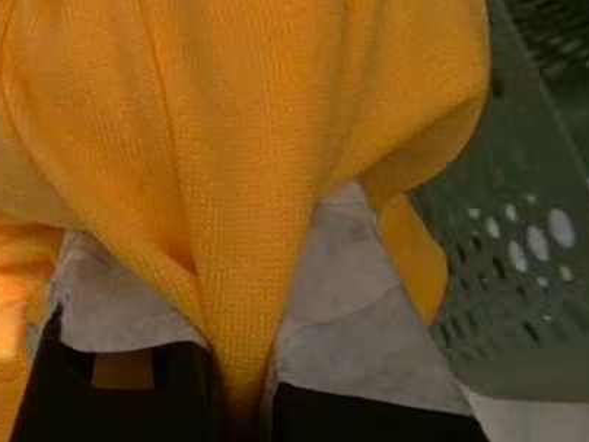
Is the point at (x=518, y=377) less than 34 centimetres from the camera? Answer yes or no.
No

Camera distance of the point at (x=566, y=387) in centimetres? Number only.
59.6

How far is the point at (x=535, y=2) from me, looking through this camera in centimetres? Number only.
63.5

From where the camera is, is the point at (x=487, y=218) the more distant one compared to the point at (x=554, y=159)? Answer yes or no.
Yes

